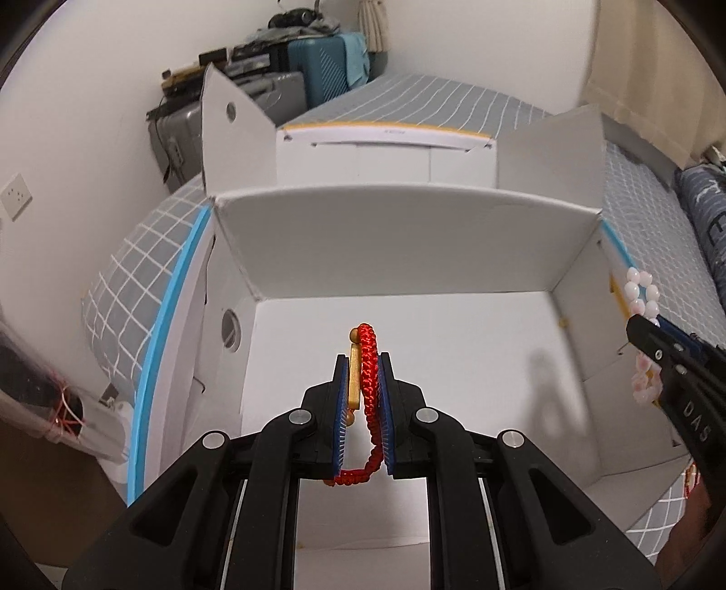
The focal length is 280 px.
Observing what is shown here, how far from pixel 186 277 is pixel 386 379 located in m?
0.121

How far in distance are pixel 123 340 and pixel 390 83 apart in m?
1.110

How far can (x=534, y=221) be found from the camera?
0.191 meters

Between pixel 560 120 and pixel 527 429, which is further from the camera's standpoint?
pixel 560 120

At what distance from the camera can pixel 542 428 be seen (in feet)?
0.610

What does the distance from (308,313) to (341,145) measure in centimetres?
25.6

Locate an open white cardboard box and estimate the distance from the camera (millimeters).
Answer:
(408,236), 206 millimeters

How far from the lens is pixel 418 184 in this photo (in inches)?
6.74

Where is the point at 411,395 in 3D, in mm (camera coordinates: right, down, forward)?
(17, 32, 86)

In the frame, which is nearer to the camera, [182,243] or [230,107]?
[230,107]

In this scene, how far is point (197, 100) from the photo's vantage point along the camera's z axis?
0.481m

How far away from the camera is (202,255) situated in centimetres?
15.3

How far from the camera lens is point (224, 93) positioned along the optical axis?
170mm

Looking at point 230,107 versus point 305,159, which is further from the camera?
point 305,159

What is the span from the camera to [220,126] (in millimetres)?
172

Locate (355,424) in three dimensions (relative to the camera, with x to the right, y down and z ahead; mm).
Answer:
(-4, 95, 194)

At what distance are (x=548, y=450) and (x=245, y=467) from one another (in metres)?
0.239

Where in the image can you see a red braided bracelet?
(368, 363)

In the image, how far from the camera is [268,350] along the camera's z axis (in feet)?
0.759
